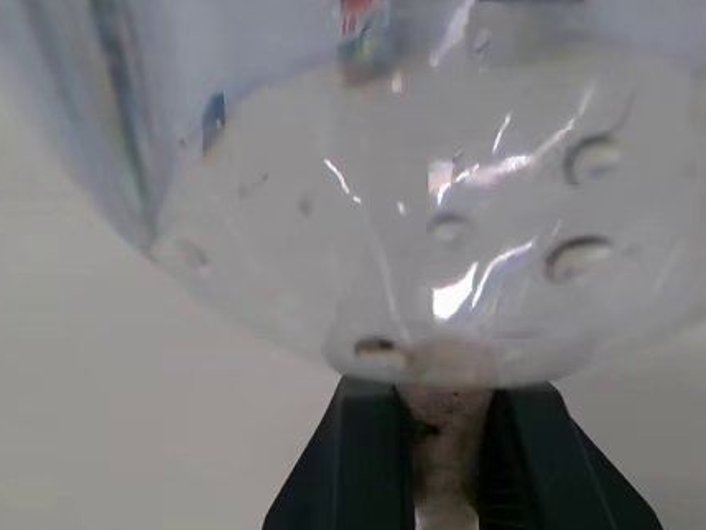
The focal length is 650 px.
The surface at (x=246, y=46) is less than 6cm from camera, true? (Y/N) N
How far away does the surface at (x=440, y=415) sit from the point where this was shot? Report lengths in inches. 2.9in
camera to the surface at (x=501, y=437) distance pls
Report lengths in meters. 0.071m
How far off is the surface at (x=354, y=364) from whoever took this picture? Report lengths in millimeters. 66mm
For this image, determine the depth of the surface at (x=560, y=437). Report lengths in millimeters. 68mm
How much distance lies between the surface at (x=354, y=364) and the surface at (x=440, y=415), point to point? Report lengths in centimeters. 1.4cm
